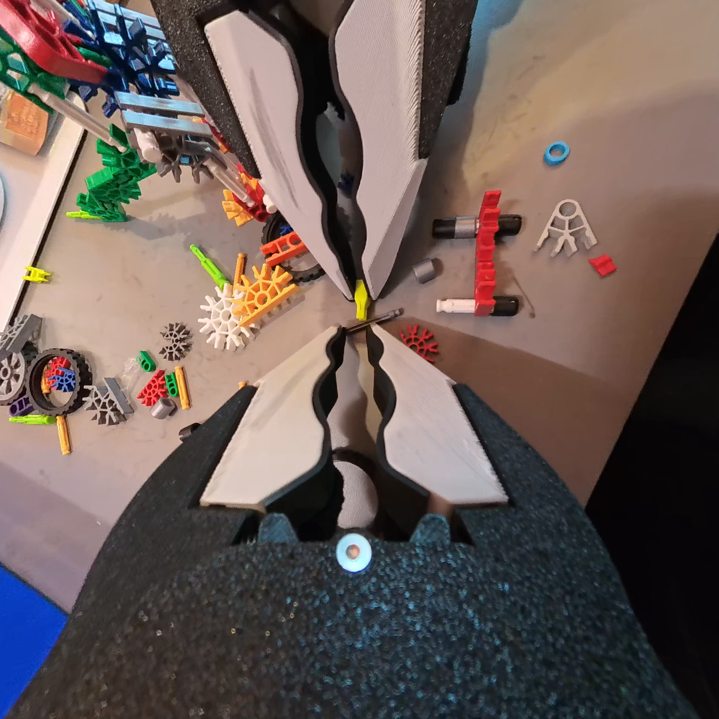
Q: What's the 3D distance the thin dark grey rod @ <383, 316> to the grey tabletop @ <117, 280> in inches? No need to be exact.
A: 7 in
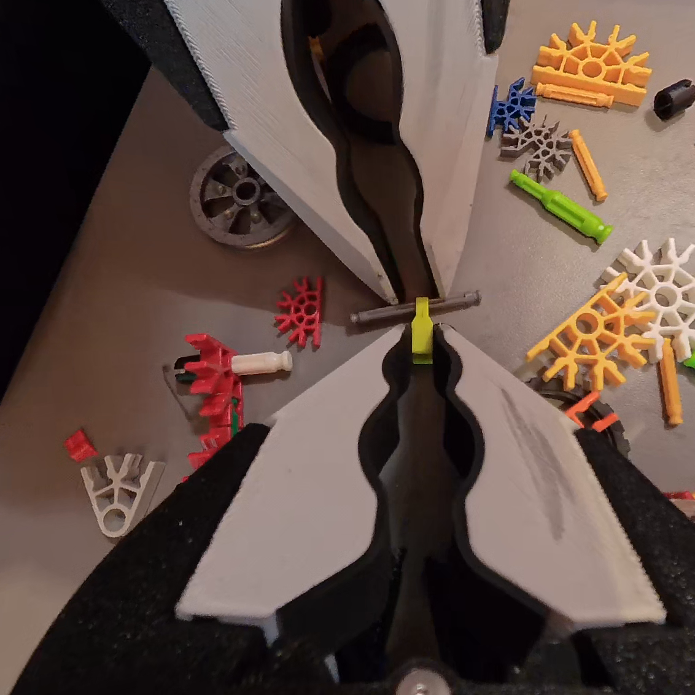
Q: What's the 3D distance the surface at <256, 38> to the thin grey rod @ <380, 314> in inches? No need to be exact.
A: 3 in
